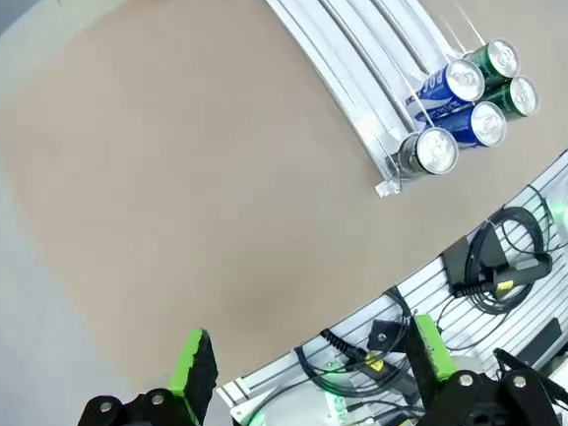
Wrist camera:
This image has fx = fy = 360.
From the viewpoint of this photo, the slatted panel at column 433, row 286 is 65.5 centimetres away.
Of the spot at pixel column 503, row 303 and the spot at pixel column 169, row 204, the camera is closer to the spot at pixel column 169, row 204.
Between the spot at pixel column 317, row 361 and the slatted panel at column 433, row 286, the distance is 27.2 centimetres.
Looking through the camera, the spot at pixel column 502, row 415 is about 7.7 centimetres away.
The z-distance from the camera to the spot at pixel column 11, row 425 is 133.6 centimetres.
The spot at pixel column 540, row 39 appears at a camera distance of 49.1 centimetres.
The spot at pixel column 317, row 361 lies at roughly 64.6 centimetres from the camera.
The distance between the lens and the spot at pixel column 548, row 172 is 66.0 centimetres.
